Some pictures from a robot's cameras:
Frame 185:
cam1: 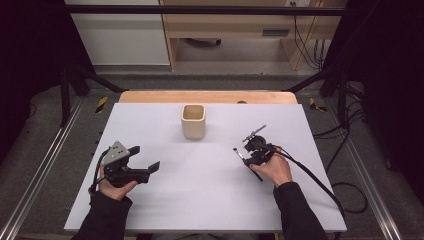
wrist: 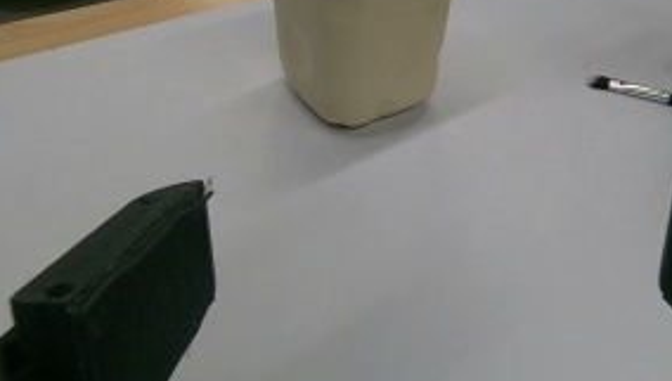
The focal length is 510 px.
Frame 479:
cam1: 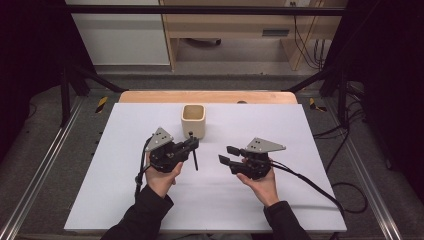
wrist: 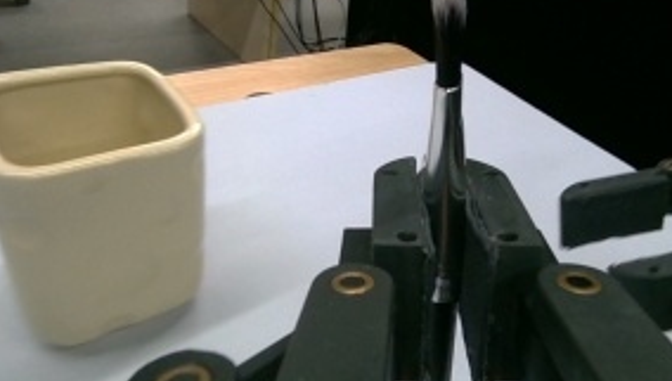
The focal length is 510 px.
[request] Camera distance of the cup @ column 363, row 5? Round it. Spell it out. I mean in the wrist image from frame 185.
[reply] Nine inches
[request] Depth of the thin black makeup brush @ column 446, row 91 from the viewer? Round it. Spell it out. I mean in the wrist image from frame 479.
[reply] Four inches
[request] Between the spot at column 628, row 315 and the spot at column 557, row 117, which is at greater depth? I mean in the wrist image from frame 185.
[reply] The spot at column 557, row 117
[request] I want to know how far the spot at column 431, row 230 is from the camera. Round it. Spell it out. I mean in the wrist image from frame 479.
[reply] Four inches
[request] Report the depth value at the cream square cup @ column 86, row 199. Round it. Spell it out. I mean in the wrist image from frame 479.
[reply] Eight inches
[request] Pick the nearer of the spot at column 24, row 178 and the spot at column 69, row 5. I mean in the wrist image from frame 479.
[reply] The spot at column 24, row 178
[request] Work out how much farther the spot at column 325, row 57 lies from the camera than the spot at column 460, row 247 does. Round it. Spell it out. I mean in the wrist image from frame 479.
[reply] Twenty inches
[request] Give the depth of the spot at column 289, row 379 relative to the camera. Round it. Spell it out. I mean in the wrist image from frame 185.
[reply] Eight inches
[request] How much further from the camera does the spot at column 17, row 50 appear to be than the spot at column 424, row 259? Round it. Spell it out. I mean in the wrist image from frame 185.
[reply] Six inches
